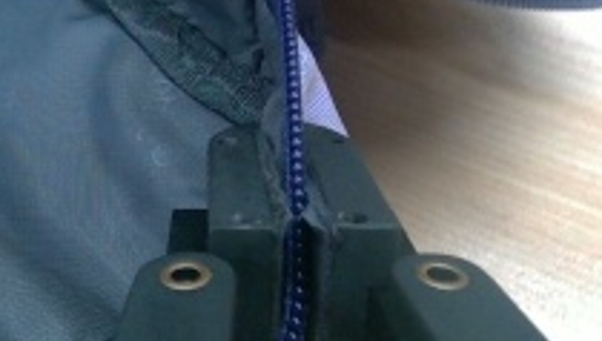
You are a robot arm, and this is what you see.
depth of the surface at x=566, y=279 Close to 5.8in.
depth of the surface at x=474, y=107 Close to 6.8in.
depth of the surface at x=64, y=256 Close to 5.6in.
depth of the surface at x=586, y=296 Close to 5.7in.
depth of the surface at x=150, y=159 Close to 6.3in.
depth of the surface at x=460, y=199 Close to 6.2in.
